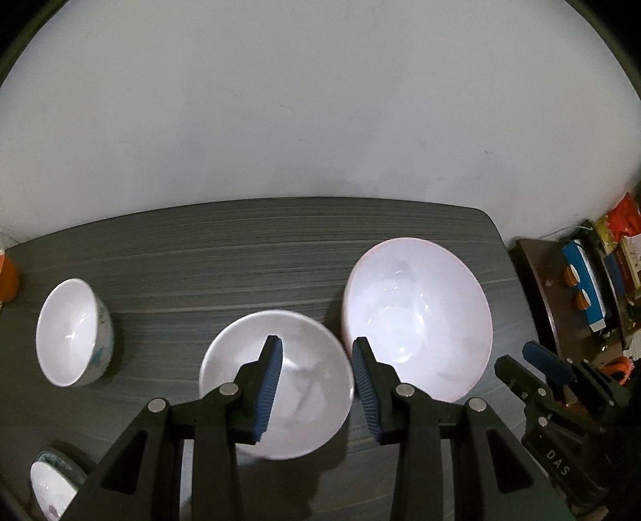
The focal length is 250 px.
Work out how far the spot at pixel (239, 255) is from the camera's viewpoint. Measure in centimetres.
26.8 centimetres
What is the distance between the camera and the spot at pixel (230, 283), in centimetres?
25.1 centimetres
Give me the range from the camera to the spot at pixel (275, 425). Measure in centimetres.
18.3 centimetres
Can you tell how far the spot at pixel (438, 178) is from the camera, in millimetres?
321 millimetres
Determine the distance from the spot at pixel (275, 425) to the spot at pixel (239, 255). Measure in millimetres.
182 millimetres
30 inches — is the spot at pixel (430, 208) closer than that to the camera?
yes
